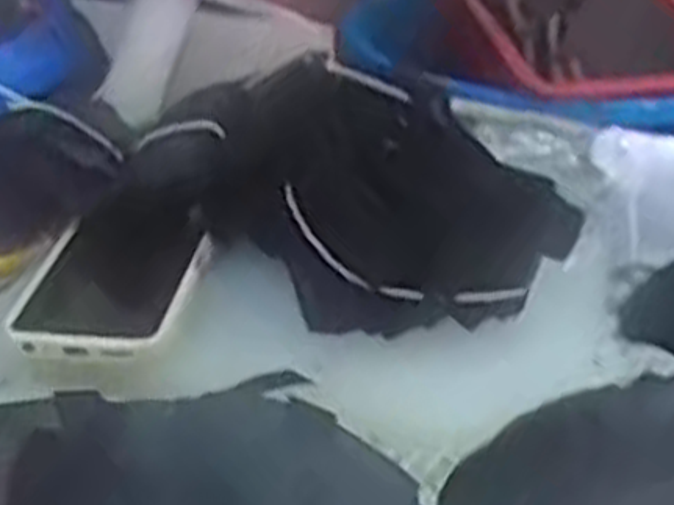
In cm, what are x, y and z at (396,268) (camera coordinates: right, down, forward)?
(2.8, 0.7, 59.7)

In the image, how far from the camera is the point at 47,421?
0.460 meters

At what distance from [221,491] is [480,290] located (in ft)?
0.744

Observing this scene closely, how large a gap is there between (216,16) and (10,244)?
0.229m

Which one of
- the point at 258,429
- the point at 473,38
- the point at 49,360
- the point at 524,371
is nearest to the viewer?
the point at 258,429

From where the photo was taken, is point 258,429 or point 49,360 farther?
point 49,360

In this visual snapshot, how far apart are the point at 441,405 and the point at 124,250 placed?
0.189 meters

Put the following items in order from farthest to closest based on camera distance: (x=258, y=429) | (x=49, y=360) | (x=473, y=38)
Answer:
(x=473, y=38) > (x=49, y=360) > (x=258, y=429)

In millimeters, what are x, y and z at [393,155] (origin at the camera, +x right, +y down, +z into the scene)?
(27, -47, 601)

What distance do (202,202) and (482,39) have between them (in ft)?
2.973

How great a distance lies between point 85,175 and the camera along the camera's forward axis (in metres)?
0.680

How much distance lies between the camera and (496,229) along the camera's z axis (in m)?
0.597

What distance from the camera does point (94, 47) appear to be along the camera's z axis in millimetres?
862

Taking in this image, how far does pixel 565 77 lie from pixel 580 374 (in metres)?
0.870

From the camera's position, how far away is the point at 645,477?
0.525 m

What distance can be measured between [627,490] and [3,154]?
374 mm

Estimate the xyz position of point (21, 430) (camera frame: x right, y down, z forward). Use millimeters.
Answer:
(-113, 64, 448)

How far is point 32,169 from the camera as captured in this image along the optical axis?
681mm

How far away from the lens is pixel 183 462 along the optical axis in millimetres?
428

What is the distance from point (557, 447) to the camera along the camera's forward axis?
531mm

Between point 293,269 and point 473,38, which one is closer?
point 293,269

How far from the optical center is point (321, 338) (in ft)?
1.986

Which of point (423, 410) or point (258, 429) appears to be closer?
point (258, 429)
